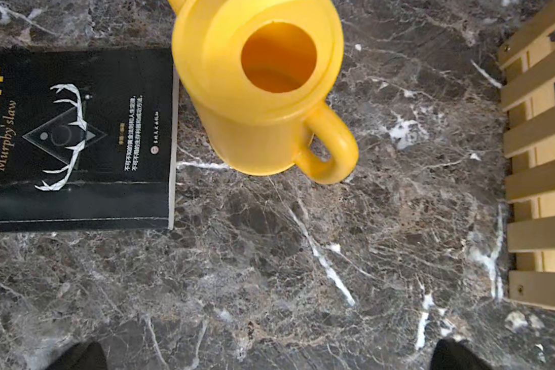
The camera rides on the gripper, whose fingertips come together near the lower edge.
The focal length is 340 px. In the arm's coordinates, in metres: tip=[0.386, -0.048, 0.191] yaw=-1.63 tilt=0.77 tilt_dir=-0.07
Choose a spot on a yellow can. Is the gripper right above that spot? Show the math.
Yellow can: at (259, 28)
Spot straight below the gripper: (264, 305)
Gap right in the image ≈ -0.003 m
Gap up in the image ≈ 0.142 m
Image right, in the arm's axes = (cos(yaw), sin(yaw)) = (cos(-1.63), sin(-1.63)) = (-0.059, -0.998)
Image up, in the arm's axes = (-sin(yaw), cos(yaw)) = (0.998, -0.059)
Move = gap right * image right + gap up * image up = -0.003 * (-0.059, -0.998) + 0.142 * (0.998, -0.059) = (0.142, -0.005) m
Target = tip + move = (0.386, -0.048) + (0.142, -0.005) = (0.528, -0.053) m
Length of the move = sqrt(0.142^2 + (-0.005)^2) = 0.142 m
Lined up (within 0.02 m)? 0.142 >= 0.02, so no
